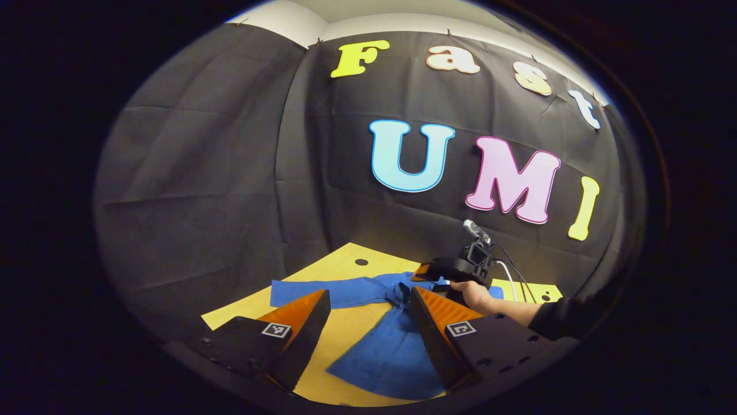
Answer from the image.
[INFO] lens-to-point at <295, 245> distance: 956 mm.
[INFO] distant one of the yellow table at <339, 271>, the blue jacket at <386, 351>: The yellow table.
[INFO] the point at <255, 313> vs the point at <520, 177> closest: The point at <255, 313>.
[INFO] Distance (the blue jacket at <386, 351>, the yellow table at <339, 271>): 383 mm.
[INFO] the point at <248, 180> observed depth: 705 mm.
[INFO] depth to the point at <433, 101>: 563 mm.
